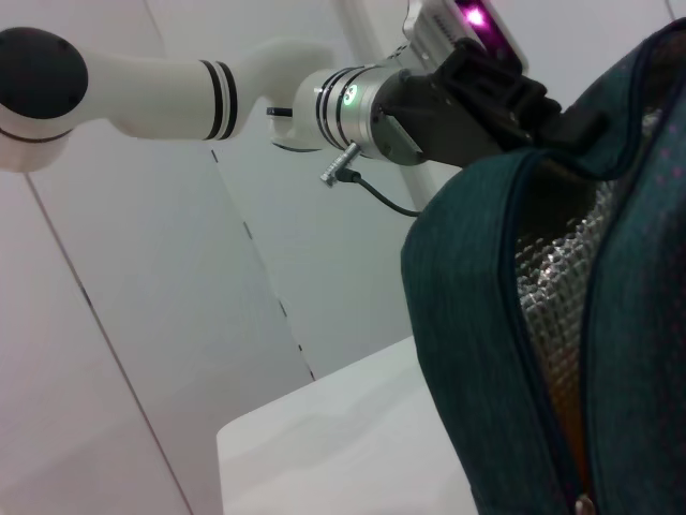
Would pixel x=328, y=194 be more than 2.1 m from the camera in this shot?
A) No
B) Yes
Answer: A) No
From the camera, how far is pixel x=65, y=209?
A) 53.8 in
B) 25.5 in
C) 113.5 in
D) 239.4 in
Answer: A) 53.8 in
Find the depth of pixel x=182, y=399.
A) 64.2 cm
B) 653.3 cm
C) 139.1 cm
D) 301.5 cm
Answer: C) 139.1 cm
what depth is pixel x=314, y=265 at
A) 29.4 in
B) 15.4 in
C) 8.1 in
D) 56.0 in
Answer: D) 56.0 in
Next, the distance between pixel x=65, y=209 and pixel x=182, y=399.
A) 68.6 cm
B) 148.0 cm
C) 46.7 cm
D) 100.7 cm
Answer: C) 46.7 cm
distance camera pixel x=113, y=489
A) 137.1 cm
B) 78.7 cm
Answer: A) 137.1 cm
